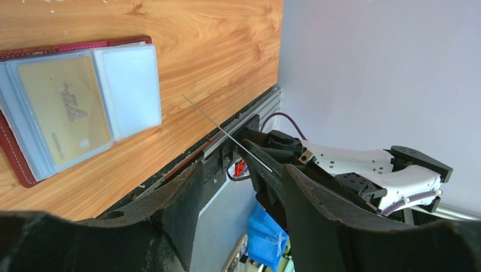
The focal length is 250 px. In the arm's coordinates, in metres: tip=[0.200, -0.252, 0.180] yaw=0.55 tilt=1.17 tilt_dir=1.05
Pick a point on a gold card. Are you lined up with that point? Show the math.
Gold card: at (60, 84)
Where the gripper would land if lowered vertically: (73, 121)
Gap right in the image ≈ -0.001 m
Gap up in the image ≈ 0.033 m
Image right, in the arm's axes = (cos(yaw), sin(yaw)) = (cos(0.55), sin(0.55)) = (0.853, 0.523)
Image up, in the arm's axes = (-sin(yaw), cos(yaw)) = (-0.523, 0.853)
Move = gap right × image right + gap up × image up = -0.001 × (0.853, 0.523) + 0.033 × (-0.523, 0.853) = (-0.018, 0.028) m
Target = tip + move = (0.200, -0.252) + (-0.018, 0.028) = (0.182, -0.224) m
Distance to move = √((-0.018)² + 0.028²) = 0.033 m
Lined up (within 0.02 m)? 0.033 ≥ 0.02, so no
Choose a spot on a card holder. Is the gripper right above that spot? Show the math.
Card holder: at (80, 96)
Where the gripper would land if lowered vertically: (73, 121)
Gap right in the image ≈ 0.013 m
Gap up in the image ≈ 0.020 m
Image right, in the arm's axes = (cos(yaw), sin(yaw)) = (cos(0.55), sin(0.55)) = (0.853, 0.523)
Image up, in the arm's axes = (-sin(yaw), cos(yaw)) = (-0.523, 0.853)
Move = gap right × image right + gap up × image up = 0.013 × (0.853, 0.523) + 0.020 × (-0.523, 0.853) = (0.001, 0.024) m
Target = tip + move = (0.200, -0.252) + (0.001, 0.024) = (0.201, -0.228) m
Distance to move = √(0.001² + 0.024²) = 0.024 m
Lined up (within 0.02 m)? 0.024 ≥ 0.02, so no
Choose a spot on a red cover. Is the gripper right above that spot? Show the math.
Red cover: at (14, 154)
Where the gripper would land if lowered vertically: (73, 121)
Gap right in the image ≈ -0.044 m
Gap up in the image ≈ -0.012 m
Image right, in the arm's axes = (cos(yaw), sin(yaw)) = (cos(0.55), sin(0.55)) = (0.853, 0.523)
Image up, in the arm's axes = (-sin(yaw), cos(yaw)) = (-0.523, 0.853)
Move = gap right × image right + gap up × image up = -0.044 × (0.853, 0.523) + (-0.012) × (-0.523, 0.853) = (-0.031, -0.033) m
Target = tip + move = (0.200, -0.252) + (-0.031, -0.033) = (0.169, -0.285) m
Distance to move = √((-0.031)² + (-0.033)²) = 0.045 m
Lined up (within 0.02 m)? 0.045 ≥ 0.02, so no
